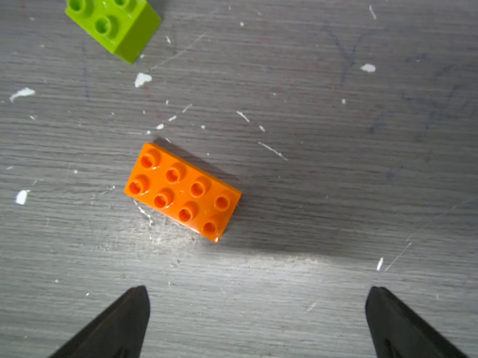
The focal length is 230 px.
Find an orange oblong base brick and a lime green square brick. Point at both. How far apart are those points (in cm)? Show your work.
Orange oblong base brick: at (172, 186), depth ≈ 13.4 cm
Lime green square brick: at (107, 7), depth ≈ 11.7 cm
Difference in the image plane ≈ 9.0 cm
Depth difference = 13.4 - 11.7 = 1.7 cm
Total distance = sqrt(difference in the image plane^2 + depth difference^2) = sqrt(9.0^2 + 1.7^2) = 9.2 cm
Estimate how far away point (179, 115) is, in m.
0.140
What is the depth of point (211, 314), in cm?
15.2
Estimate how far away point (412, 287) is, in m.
0.147
